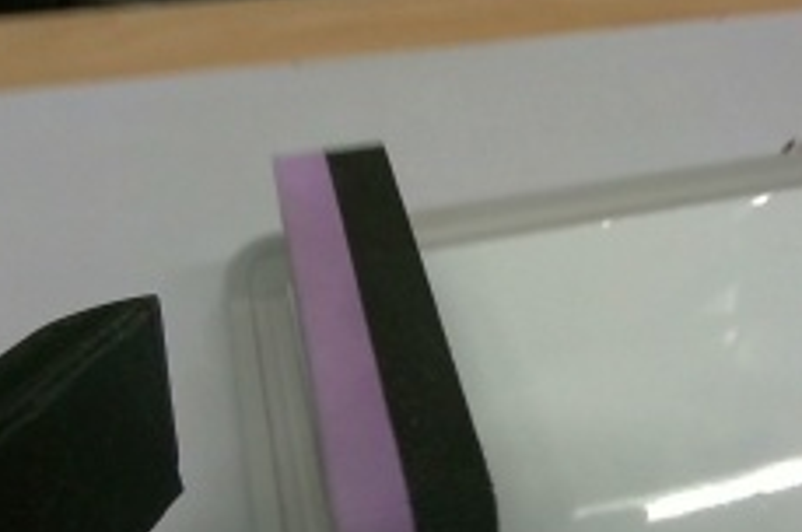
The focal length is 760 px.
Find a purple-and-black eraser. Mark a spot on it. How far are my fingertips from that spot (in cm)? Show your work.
Where the fingertips would meet: at (537, 348), depth ≈ 11.4 cm
Purple-and-black eraser: at (408, 481), depth ≈ 13.0 cm
Forward = object depth − fingertip depth = 13.0 − 11.4 = 1.6 cm
Right of the fingertips ≈ -2.1 cm
Down from the fingertips ≈ 2.4 cm
Distance = √(forward² + right² + down²) = √(1.6² + (-2.1)² + 2.4²) = 3.6 cm
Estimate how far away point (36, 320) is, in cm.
22.4
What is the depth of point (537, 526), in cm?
18.1
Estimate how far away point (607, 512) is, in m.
0.18
